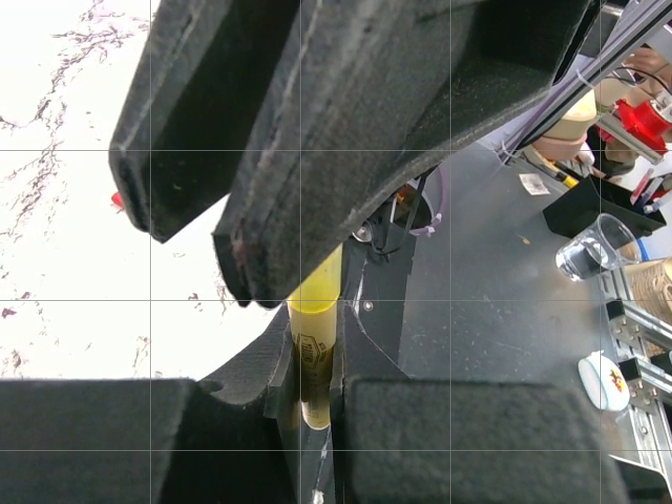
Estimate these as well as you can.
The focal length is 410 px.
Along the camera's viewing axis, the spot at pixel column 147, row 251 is 38 cm out.
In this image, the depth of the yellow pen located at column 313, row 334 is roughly 10 cm.
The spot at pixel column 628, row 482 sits 50 cm from the camera.
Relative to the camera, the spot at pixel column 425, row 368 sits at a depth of 46 cm.
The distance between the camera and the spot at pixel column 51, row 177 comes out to 37 cm.
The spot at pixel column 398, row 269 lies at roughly 51 cm from the camera.
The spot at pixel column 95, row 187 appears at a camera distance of 39 cm.
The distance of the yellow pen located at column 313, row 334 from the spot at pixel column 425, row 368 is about 39 cm.
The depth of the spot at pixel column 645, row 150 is 121 cm.
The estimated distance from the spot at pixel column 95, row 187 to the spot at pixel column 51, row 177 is 4 cm.
